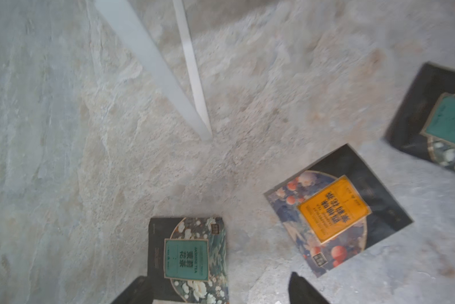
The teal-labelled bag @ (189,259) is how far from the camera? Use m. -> 0.194 m
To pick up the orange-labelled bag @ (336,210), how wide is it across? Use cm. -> 8.9 cm
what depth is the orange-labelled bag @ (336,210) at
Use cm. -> 17.1 cm
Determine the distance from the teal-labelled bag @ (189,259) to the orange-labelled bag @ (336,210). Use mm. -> 145 mm
